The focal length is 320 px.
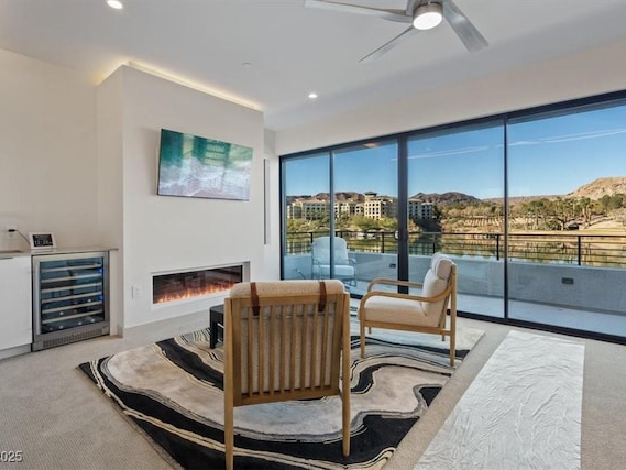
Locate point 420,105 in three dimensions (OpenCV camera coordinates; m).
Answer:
(1.48, -1.78, 4.35)

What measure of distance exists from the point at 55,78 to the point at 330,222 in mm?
4096

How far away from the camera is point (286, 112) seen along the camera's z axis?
505 centimetres

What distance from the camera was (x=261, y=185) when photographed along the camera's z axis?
16.0 feet

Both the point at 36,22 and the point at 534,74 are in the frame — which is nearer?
the point at 36,22

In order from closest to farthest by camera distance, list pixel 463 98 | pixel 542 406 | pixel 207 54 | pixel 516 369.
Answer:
1. pixel 542 406
2. pixel 516 369
3. pixel 207 54
4. pixel 463 98

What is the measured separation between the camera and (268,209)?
19.6 feet

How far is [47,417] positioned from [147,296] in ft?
5.62

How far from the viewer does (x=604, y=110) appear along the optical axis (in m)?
3.40

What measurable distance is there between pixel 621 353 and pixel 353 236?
11.3 feet

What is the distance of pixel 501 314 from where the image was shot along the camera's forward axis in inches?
158

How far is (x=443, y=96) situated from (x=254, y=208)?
9.91 feet

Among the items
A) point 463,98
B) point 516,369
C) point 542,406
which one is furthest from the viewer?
point 463,98

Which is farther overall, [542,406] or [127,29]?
[127,29]

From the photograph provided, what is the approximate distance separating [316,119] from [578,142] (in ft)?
11.8

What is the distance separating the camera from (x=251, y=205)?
472cm

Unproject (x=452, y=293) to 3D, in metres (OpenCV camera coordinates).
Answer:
(1.23, 0.51, 2.79)

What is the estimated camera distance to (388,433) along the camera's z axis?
185 cm

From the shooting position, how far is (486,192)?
409 centimetres

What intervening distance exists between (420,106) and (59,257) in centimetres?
462

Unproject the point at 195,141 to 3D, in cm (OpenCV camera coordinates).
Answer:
(-143, -113, 383)

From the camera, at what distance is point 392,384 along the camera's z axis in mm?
2421

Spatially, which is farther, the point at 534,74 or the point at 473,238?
the point at 473,238
